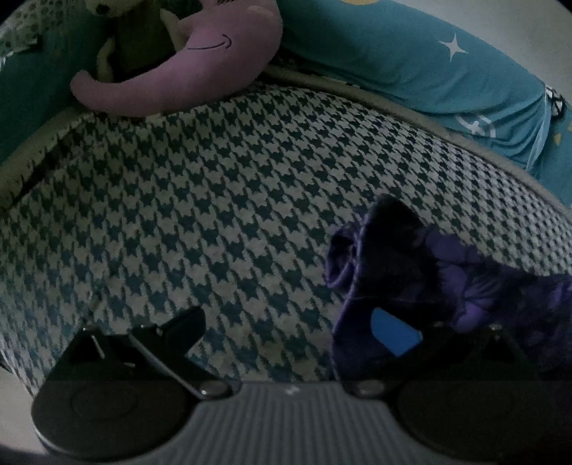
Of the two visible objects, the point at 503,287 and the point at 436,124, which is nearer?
the point at 503,287

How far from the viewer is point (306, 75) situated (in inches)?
13.68

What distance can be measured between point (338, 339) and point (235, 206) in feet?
0.450

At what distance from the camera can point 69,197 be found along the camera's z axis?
0.190 meters

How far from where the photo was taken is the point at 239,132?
27.0 centimetres

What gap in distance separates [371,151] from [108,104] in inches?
12.85

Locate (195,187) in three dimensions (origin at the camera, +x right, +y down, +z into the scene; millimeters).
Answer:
(-86, -53, 225)

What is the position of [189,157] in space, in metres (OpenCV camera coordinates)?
(-0.102, -0.089, 0.244)

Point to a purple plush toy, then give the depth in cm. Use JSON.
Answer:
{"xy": [186, 68], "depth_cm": 23.3}

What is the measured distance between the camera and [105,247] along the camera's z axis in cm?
17.7

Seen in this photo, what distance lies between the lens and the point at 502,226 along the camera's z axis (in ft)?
0.787

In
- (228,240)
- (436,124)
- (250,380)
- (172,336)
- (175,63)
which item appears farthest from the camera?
(436,124)

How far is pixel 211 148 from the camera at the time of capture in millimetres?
254

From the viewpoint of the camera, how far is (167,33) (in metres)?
0.262

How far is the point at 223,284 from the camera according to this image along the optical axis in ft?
0.596

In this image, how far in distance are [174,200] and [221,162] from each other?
0.062m

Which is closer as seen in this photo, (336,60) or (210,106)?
(210,106)

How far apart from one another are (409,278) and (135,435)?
0.519 ft

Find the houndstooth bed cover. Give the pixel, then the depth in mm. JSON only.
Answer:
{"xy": [214, 214], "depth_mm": 214}

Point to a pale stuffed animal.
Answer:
(118, 32)
